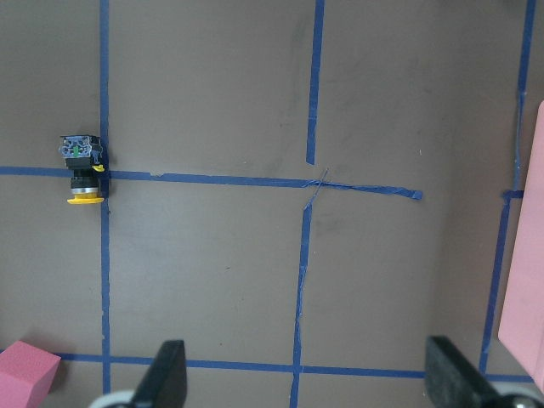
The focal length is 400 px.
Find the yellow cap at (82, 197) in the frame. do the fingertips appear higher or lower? lower
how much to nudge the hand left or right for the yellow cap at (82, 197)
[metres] 0.230 metres left
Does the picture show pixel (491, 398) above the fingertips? no
